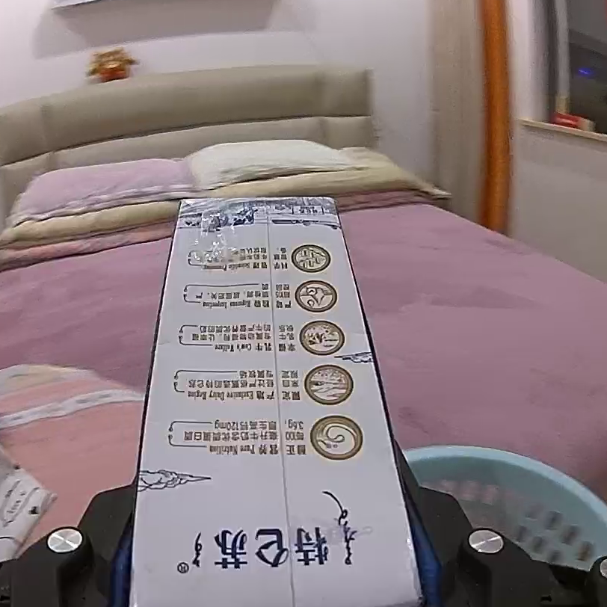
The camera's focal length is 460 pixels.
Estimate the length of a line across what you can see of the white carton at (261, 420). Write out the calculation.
Actual span ≈ 5.2 cm
Edge pixels: (145, 420), (387, 420)
Apparent span = 387 - 145 = 242 px
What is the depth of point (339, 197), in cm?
169.2
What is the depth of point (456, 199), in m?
2.292
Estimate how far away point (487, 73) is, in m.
1.802
